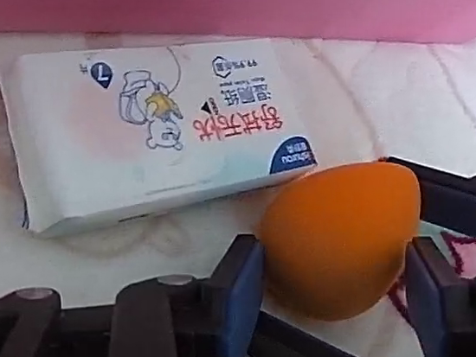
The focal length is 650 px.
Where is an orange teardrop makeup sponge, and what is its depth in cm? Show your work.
Position in the image: (334, 232)
Opposite edges: (329, 169), (358, 313)
Span in the image = sqrt((358 - 329)**2 + (313 - 169)**2) = 147 px
Real span ~ 3.7 cm
Depth = focal length * real span / span in the image = 650 * 3.7 / 147 = 16.4 cm
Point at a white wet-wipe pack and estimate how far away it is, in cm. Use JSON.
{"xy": [118, 135], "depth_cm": 14.5}
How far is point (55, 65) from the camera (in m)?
0.143
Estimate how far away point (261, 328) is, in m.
0.147
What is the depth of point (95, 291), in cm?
14.0
